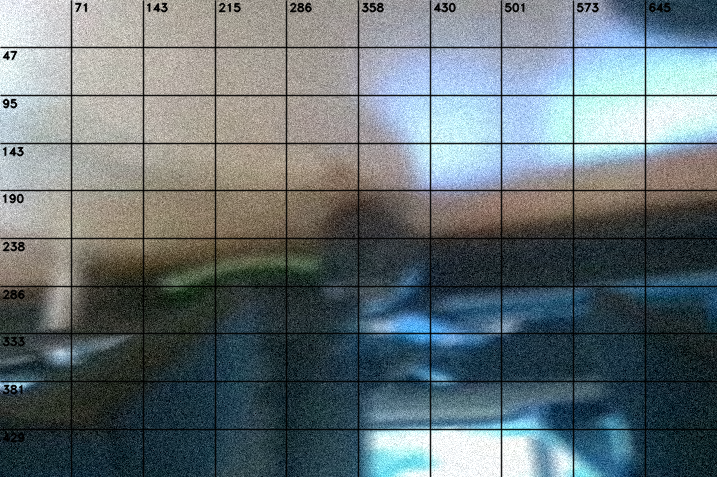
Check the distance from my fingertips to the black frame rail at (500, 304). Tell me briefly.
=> approx 4.6 centimetres
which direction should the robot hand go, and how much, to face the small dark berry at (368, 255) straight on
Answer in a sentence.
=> That's 1.2 centimetres left and 0.9 centimetres up.
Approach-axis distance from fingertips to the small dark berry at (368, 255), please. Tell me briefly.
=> 0.8 centimetres in the pointing direction.
